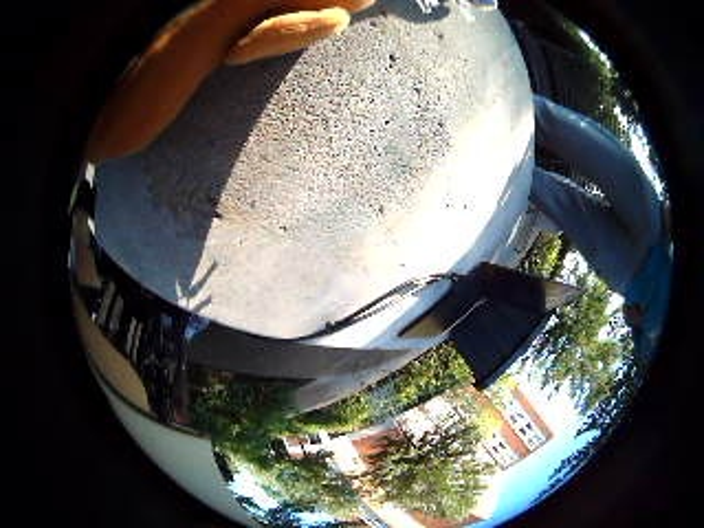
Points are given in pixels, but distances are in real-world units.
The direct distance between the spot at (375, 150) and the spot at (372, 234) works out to 2.8 inches.
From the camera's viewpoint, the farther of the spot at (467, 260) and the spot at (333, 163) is the spot at (467, 260).
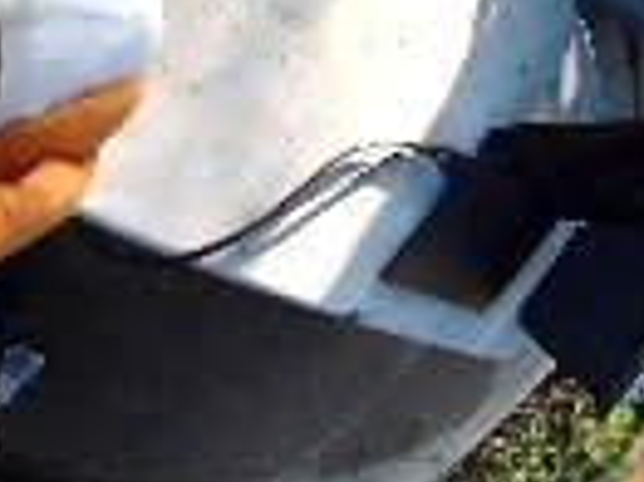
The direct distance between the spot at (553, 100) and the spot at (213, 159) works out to 19.8 inches.
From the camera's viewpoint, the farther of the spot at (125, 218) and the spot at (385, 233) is the spot at (385, 233).
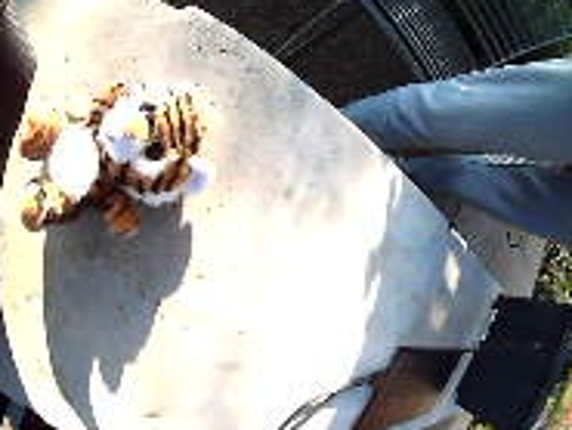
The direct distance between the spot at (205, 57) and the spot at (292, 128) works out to 5.1 inches.
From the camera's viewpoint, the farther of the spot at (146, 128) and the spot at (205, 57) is the spot at (205, 57).
